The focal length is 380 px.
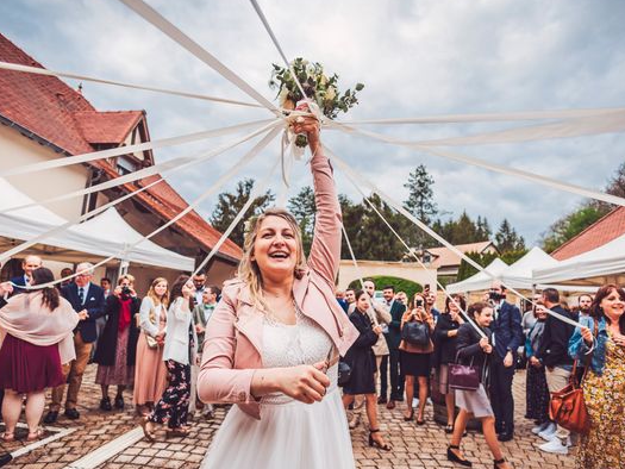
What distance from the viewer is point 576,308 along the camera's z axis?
7207 mm

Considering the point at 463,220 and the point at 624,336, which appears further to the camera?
the point at 463,220

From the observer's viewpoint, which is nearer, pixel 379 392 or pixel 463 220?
pixel 379 392

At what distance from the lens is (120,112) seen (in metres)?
15.0

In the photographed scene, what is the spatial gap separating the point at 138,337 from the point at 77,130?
10.6 metres

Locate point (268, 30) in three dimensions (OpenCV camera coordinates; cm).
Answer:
(-17, -80, 154)

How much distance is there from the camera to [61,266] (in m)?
10.8

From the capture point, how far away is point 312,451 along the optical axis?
138 centimetres

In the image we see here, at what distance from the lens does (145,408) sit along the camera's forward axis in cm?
560

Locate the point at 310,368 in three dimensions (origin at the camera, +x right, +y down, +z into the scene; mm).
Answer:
(-6, 381, 1071)

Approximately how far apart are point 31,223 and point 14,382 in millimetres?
2934

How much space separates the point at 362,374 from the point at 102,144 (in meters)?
12.3

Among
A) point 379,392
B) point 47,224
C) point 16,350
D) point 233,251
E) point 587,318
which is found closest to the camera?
point 16,350

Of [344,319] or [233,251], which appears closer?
[344,319]

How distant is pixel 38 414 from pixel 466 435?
18.0ft

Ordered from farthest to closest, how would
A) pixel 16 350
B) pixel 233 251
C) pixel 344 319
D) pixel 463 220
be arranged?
pixel 463 220 → pixel 233 251 → pixel 16 350 → pixel 344 319

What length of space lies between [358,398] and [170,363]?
12.3ft

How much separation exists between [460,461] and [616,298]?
2.36 meters

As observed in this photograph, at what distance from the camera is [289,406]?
1.44 meters

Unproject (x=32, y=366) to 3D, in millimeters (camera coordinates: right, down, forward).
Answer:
(-3198, 1508, 4332)

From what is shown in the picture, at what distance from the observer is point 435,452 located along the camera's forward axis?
14.7 ft

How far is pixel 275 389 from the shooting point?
3.62 feet

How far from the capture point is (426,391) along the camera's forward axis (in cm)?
601
